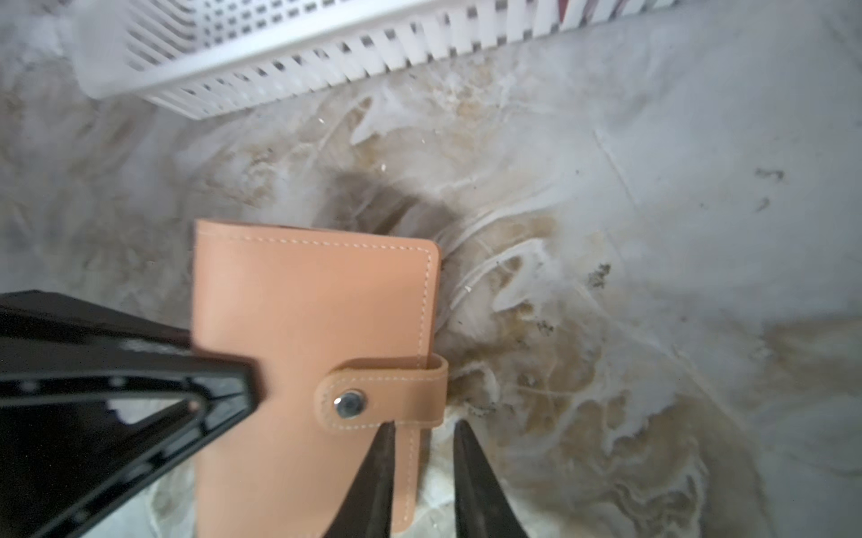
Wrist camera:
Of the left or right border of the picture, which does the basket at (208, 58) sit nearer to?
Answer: Left.
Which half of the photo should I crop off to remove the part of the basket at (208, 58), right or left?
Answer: Left.
